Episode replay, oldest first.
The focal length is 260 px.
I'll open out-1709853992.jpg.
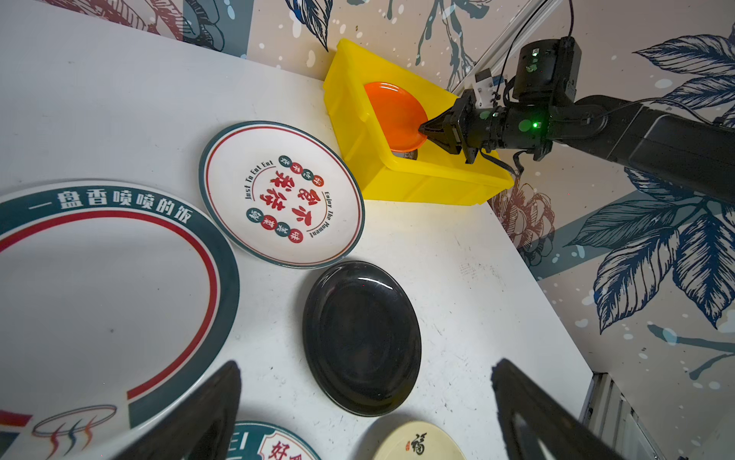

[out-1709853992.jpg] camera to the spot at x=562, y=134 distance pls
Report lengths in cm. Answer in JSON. {"value_cm": 31}
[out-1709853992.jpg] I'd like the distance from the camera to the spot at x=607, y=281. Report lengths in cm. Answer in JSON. {"value_cm": 56}
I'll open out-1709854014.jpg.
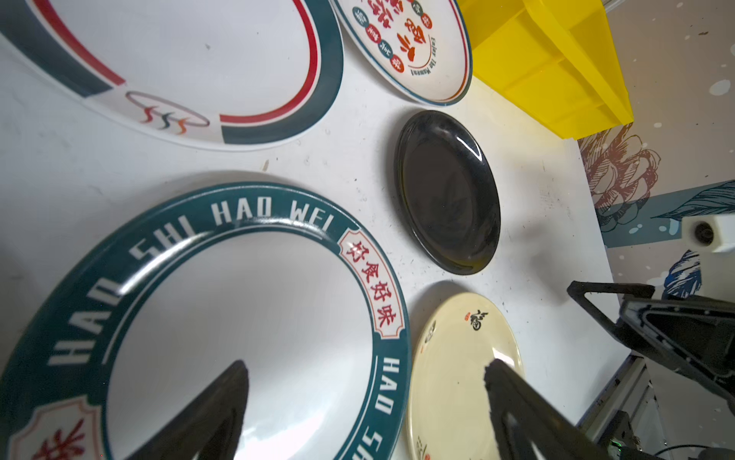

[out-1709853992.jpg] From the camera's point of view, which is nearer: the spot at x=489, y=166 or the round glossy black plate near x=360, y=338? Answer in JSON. {"value": "round glossy black plate near x=360, y=338"}
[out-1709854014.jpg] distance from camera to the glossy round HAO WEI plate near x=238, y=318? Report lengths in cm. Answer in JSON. {"value_cm": 14}
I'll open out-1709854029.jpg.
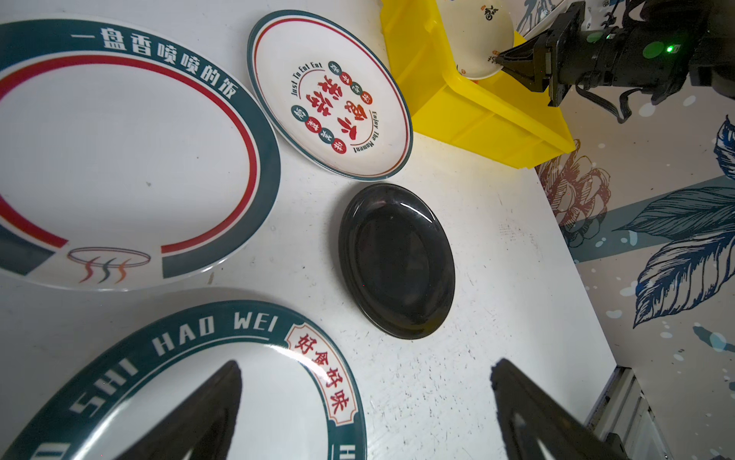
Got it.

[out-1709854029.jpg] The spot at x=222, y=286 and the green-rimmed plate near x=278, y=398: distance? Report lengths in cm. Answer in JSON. {"value_cm": 8}
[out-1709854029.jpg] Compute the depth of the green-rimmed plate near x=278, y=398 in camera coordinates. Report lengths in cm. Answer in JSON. {"value_cm": 18}
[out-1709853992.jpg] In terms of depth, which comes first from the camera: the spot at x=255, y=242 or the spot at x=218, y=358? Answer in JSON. {"value": "spot at x=218, y=358"}
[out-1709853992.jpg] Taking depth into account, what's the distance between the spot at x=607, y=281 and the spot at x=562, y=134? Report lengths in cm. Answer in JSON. {"value_cm": 43}
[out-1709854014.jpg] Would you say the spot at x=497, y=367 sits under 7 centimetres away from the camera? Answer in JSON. {"value": false}
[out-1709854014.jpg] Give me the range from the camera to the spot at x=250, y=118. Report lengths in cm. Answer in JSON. {"value_cm": 16}
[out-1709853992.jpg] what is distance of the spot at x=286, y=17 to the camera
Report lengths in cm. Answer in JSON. {"value_cm": 42}
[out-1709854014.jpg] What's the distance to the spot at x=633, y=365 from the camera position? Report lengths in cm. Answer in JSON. {"value_cm": 51}
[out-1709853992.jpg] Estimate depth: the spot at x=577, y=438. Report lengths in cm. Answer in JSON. {"value_cm": 6}
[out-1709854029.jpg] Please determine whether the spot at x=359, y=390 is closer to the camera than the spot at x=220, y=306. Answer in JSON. {"value": false}
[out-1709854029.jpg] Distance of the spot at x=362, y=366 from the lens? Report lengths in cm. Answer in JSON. {"value_cm": 22}
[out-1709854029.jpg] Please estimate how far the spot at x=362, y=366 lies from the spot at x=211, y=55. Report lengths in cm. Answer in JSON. {"value_cm": 29}
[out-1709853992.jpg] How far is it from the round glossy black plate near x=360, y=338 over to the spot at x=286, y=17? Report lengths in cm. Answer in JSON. {"value_cm": 47}
